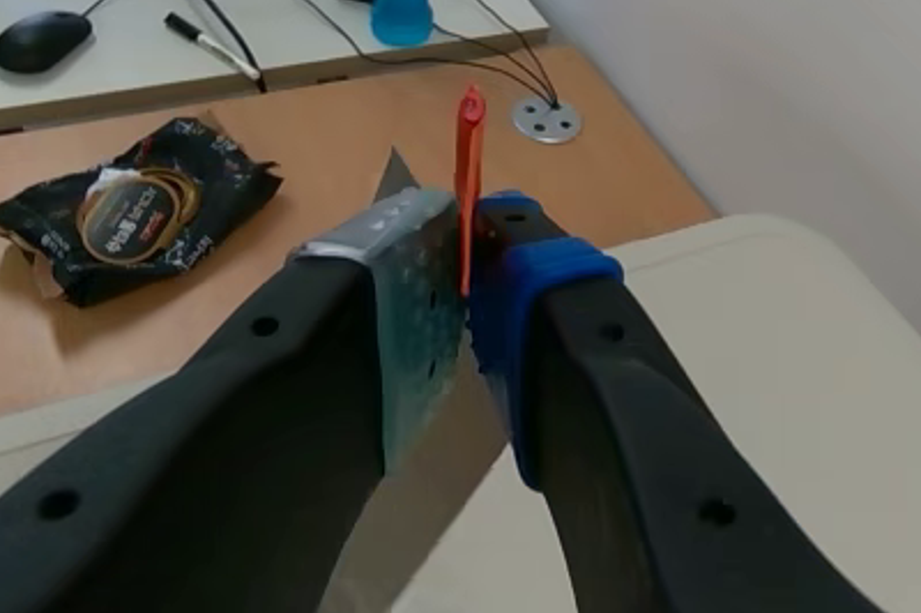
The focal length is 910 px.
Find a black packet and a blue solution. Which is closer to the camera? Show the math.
Black packet: pixel (116, 226), depth ~ 73.3 cm
Blue solution: pixel (404, 19), depth ~ 99.8 cm
Comparison: 73.3 < 99.8
Closer to the camera: black packet
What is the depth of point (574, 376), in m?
0.087
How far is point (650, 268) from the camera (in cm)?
53.5
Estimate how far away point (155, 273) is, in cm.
72.4
